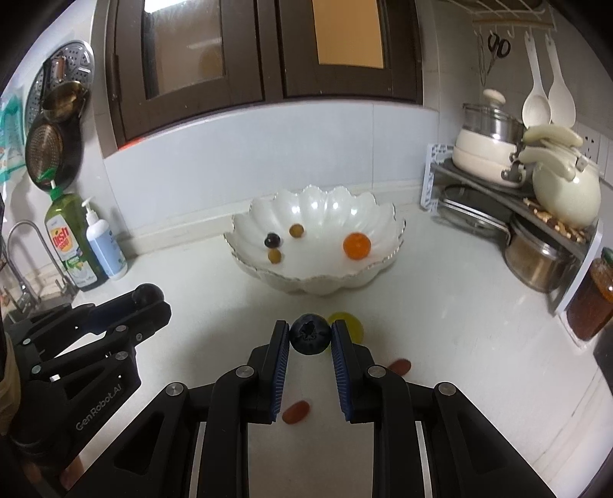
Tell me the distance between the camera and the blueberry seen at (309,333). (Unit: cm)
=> 11.6 cm
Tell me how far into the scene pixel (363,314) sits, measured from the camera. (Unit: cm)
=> 30.2 cm
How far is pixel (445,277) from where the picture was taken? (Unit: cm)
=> 34.2 cm
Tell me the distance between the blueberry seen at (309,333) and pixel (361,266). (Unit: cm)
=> 25.6 cm
